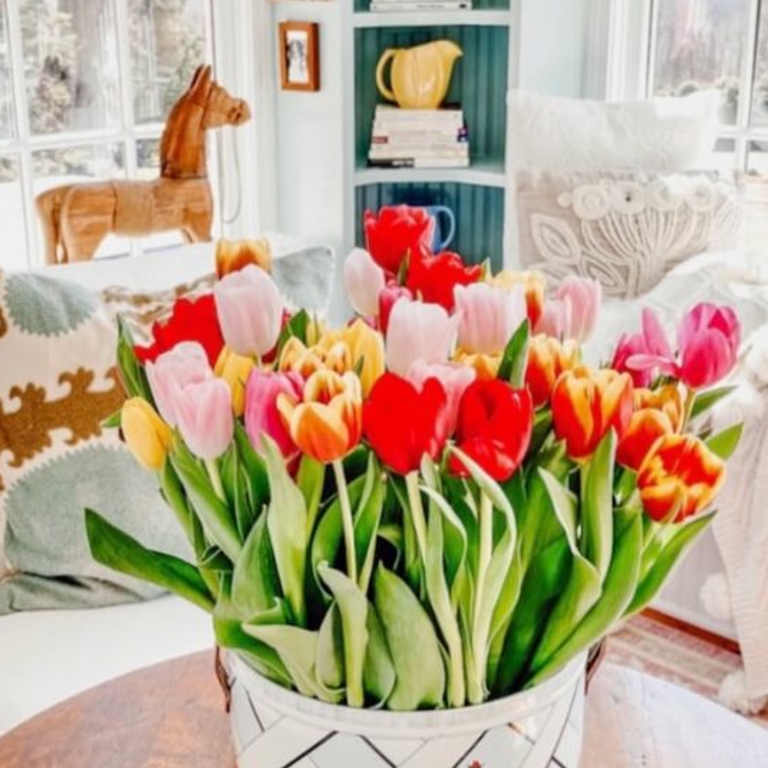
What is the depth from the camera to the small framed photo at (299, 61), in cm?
307.0
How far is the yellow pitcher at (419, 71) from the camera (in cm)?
308.6
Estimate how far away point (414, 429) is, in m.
0.764
